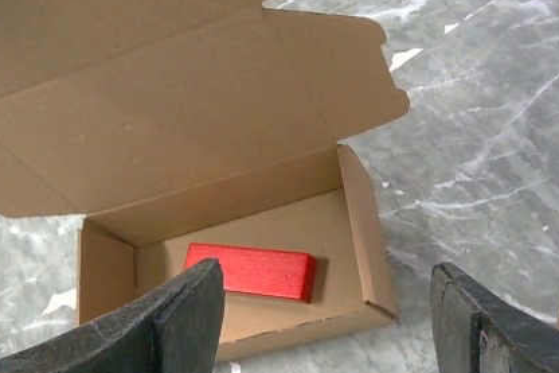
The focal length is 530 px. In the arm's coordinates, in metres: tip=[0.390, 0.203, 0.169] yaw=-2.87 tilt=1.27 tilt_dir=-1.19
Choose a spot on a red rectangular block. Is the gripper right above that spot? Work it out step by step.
Red rectangular block: at (254, 271)
Spot straight below the gripper: (433, 337)
Error right in the picture ≈ -0.104 m
Error up in the picture ≈ 0.040 m
Picture right, in the arm's axes = (cos(yaw), sin(yaw)) = (cos(-2.87), sin(-2.87)) = (-0.963, -0.268)
Picture up, in the arm's axes = (-sin(yaw), cos(yaw)) = (0.268, -0.963)
Move = error right × picture right + error up × picture up = -0.104 × (-0.963, -0.268) + 0.040 × (0.268, -0.963) = (0.111, -0.011) m
New position = tip + move = (0.390, 0.203) + (0.111, -0.011) = (0.501, 0.192) m
Distance to move = √(0.111² + (-0.011)²) = 0.112 m
Lined up (within 0.02 m)? 0.112 ≥ 0.02, so no
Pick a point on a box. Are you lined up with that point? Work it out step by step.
Box: at (165, 108)
Spot straight below the gripper: (433, 337)
Error right in the picture ≈ -0.105 m
Error up in the picture ≈ 0.098 m
Picture right, in the arm's axes = (cos(yaw), sin(yaw)) = (cos(-2.87), sin(-2.87)) = (-0.963, -0.268)
Picture up, in the arm's axes = (-sin(yaw), cos(yaw)) = (0.268, -0.963)
Move = error right × picture right + error up × picture up = -0.105 × (-0.963, -0.268) + 0.098 × (0.268, -0.963) = (0.127, -0.066) m
New position = tip + move = (0.390, 0.203) + (0.127, -0.066) = (0.517, 0.137) m
Distance to move = √(0.127² + (-0.066)²) = 0.143 m
Lined up (within 0.02 m)? 0.143 ≥ 0.02, so no
